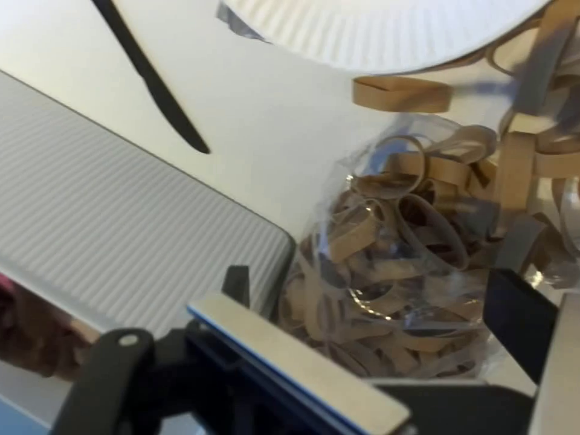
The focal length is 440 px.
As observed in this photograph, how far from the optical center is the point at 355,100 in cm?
27.8

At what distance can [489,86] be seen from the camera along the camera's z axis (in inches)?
9.83

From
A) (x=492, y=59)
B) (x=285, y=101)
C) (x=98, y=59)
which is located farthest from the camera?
(x=98, y=59)

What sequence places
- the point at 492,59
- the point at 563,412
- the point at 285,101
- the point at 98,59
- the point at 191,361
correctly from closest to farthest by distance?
the point at 563,412 < the point at 191,361 < the point at 492,59 < the point at 285,101 < the point at 98,59

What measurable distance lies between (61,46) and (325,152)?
0.23 meters

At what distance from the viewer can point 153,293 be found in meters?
0.30

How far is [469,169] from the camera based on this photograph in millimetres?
249

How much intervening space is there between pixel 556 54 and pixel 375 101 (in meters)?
0.09

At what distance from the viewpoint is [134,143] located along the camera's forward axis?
0.40m

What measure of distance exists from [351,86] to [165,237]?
17.4 cm

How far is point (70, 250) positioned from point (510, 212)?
27.4 centimetres

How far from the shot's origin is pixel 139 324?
0.28 meters

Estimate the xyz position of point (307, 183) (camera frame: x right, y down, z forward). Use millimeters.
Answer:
(13, -26, 345)

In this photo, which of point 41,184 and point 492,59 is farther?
point 41,184

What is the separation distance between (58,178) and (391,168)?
24.7 cm

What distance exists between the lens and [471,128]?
26.3 cm

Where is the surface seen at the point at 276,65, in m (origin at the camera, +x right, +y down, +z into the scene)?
(-0.009, -0.100, 0.292)

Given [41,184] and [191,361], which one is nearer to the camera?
[191,361]

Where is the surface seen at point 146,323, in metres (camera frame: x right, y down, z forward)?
(-0.092, 0.068, 0.284)

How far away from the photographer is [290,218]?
0.38 metres

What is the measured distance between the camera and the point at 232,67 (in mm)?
306

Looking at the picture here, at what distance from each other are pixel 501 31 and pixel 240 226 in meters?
0.23

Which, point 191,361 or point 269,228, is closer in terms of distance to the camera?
point 191,361
